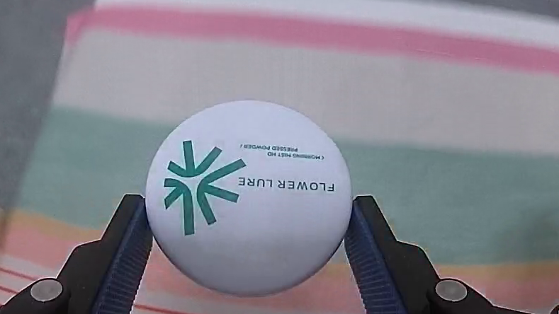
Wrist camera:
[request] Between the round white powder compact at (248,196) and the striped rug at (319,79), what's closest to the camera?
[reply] The round white powder compact.
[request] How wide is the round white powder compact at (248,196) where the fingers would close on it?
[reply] Approx. 0.05 metres.
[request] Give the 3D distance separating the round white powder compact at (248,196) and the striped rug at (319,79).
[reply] Approx. 0.22 metres.
